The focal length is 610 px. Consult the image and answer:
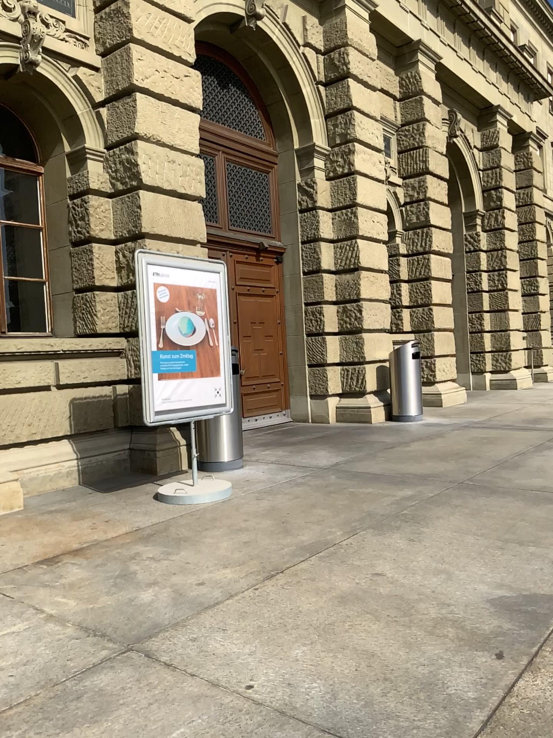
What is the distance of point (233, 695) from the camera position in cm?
215

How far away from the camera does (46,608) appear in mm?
2924

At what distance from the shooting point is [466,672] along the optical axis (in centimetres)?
221

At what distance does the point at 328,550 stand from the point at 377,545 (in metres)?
0.29

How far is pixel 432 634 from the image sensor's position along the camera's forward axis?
2.49 metres

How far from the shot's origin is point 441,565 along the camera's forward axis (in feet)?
10.5

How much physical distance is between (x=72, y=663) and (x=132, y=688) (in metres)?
0.35

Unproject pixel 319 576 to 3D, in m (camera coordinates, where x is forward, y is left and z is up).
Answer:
(3.20, -0.23, -1.12)

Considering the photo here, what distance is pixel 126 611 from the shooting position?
2883mm

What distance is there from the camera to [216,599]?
2977 mm

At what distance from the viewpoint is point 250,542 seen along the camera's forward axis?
3.86 meters

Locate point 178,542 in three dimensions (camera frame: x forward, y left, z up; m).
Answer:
(3.92, 0.62, -1.15)

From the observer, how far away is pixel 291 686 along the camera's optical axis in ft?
7.17

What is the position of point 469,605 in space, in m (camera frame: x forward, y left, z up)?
(2.72, -0.86, -1.08)
